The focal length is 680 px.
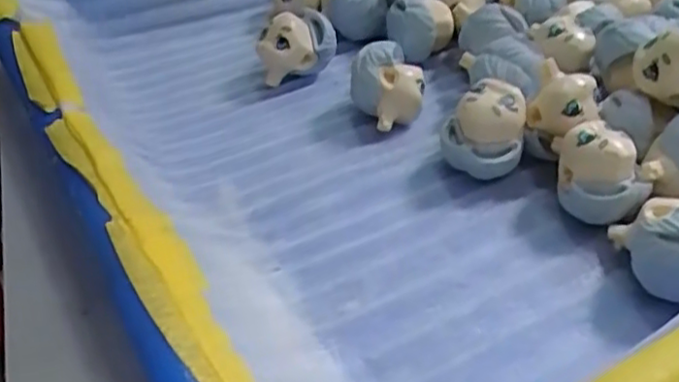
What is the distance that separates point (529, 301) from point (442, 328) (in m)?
0.024

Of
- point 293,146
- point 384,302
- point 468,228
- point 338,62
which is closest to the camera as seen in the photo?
point 384,302

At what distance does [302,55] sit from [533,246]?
10.6 centimetres

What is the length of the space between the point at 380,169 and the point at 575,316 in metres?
0.072

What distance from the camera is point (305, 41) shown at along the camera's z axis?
236mm

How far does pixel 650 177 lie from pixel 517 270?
0.147ft

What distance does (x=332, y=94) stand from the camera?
0.247 m

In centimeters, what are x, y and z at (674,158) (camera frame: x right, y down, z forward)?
(9.0, -0.9, 18.4)

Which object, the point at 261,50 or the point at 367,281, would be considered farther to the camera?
the point at 261,50

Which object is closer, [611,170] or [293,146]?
[611,170]

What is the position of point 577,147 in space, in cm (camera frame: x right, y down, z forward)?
(6.5, -1.2, 18.7)

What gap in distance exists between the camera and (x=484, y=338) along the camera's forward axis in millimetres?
167

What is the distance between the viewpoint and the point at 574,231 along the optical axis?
0.192 meters

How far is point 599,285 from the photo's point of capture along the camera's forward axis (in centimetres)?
17.8

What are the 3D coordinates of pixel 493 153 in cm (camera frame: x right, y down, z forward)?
(4.5, -1.1, 20.0)

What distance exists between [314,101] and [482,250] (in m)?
0.087

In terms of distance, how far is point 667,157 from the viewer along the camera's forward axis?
18.6 cm

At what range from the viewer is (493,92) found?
198mm

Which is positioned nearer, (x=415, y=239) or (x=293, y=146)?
(x=415, y=239)

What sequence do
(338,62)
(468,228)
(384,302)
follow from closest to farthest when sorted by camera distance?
(384,302) → (468,228) → (338,62)

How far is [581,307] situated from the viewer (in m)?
0.173

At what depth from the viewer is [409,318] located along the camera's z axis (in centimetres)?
17.0

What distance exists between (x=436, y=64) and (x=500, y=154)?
0.226 ft
